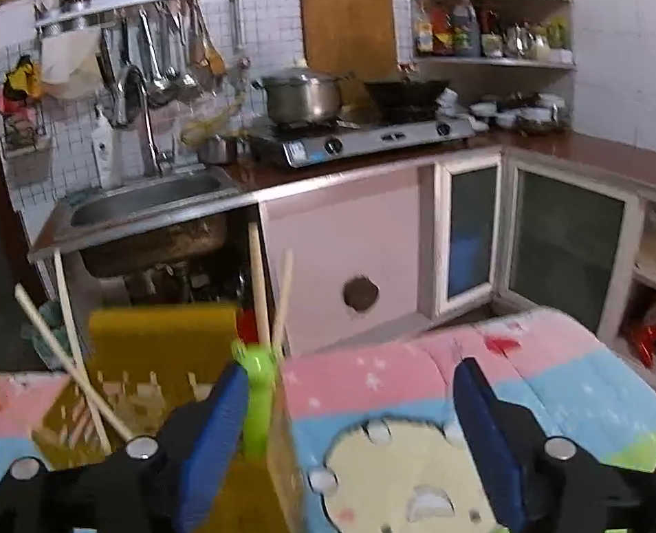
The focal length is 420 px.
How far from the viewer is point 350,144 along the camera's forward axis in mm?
1205

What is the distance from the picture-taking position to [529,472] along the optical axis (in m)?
0.07

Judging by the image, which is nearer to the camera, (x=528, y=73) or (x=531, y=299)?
(x=531, y=299)

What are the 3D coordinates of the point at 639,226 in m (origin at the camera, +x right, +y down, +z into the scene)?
(0.909, -0.111, 0.995)

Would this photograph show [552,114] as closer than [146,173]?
No

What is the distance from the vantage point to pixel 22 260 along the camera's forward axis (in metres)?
1.32

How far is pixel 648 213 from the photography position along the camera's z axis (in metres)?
0.99

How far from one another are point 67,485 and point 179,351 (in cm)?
19.2

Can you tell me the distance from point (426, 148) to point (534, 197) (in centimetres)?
43.3

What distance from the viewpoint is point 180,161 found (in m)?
1.42

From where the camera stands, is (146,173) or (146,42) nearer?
(146,42)

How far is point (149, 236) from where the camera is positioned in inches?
40.92

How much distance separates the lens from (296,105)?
47.98 inches

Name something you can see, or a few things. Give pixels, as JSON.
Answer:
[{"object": "green frog-handled fork", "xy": [256, 401]}]

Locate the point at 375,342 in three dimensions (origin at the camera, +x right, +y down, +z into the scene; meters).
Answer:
(0.173, 0.276, 1.524)

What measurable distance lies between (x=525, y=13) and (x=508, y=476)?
207.1 cm

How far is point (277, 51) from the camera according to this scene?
147.7 centimetres

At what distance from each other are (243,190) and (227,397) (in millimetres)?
1023
